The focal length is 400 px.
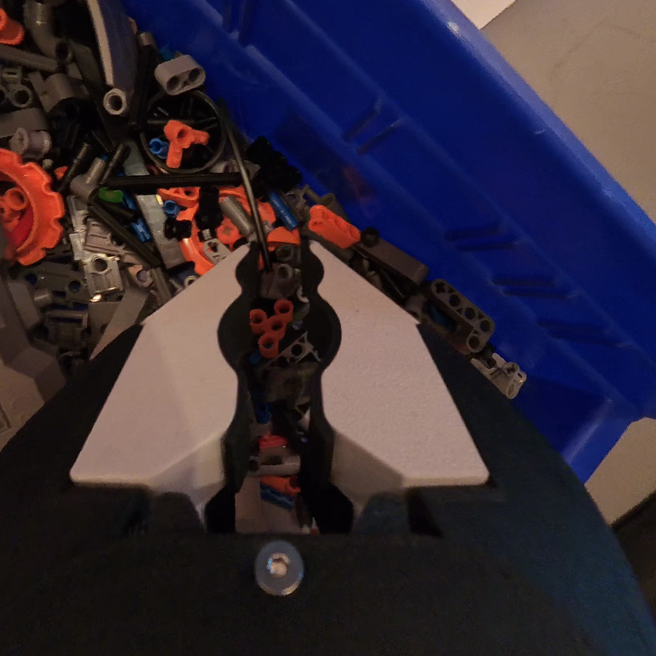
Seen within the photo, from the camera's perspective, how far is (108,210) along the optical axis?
0.436 feet

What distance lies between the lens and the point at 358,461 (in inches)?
2.76

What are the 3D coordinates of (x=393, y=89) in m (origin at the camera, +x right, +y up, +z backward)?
(0.015, 0.056, -0.091)

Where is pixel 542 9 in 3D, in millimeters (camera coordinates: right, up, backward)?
(98, 149, -186)

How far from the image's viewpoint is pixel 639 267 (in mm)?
99

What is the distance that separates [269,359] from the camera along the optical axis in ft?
0.516

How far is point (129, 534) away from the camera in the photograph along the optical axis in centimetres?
5.8

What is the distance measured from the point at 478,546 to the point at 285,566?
2.7cm

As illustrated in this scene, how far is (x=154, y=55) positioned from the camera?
0.125 metres

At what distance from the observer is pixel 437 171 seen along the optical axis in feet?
0.357

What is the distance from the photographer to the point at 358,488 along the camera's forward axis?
7.3cm

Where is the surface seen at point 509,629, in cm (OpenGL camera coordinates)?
(1.9, -3.2, -5.1)

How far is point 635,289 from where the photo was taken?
4.18 inches
